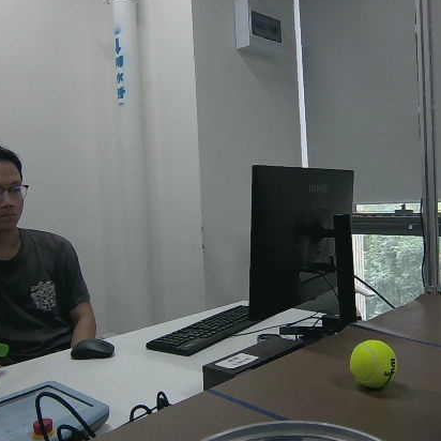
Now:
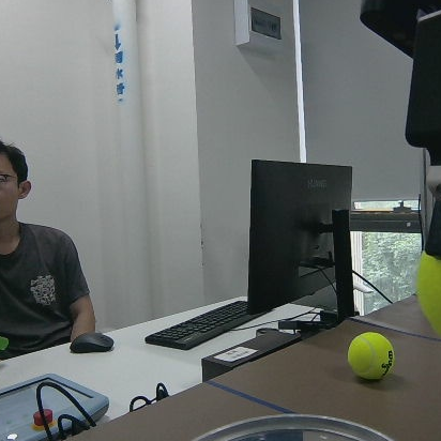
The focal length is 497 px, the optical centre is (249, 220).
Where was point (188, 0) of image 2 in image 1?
[189, 4]
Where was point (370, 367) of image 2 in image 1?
[373, 375]
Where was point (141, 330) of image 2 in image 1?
[142, 335]
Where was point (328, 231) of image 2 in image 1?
[329, 236]
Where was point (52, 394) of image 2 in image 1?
[52, 404]
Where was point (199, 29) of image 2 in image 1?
[199, 33]
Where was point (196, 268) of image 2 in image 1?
[197, 272]
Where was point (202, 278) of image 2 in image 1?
[204, 282]
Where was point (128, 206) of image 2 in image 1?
[129, 210]
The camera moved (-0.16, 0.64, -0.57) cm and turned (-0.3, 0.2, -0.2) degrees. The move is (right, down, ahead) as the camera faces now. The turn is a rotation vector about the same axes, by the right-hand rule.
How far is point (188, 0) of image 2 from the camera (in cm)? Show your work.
Match in image 1: (189, 4)
Lens distortion: small
With the camera's turn undone = (189, 4) rotated by (0.3, -0.2, 0.2) degrees = (188, 1)
Parallax in y = 1 - 0 = 1 px, too small to triangulate
Depth: about 233.9 cm
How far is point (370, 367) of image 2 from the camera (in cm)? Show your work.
Match in image 1: (373, 375)
Lens distortion: small
With the camera's turn undone = (373, 375) rotated by (0.3, -0.2, 0.2) degrees = (370, 372)
Parallax in y = 372 - 367 = 5 px, too small to triangulate
Depth: about 71.9 cm
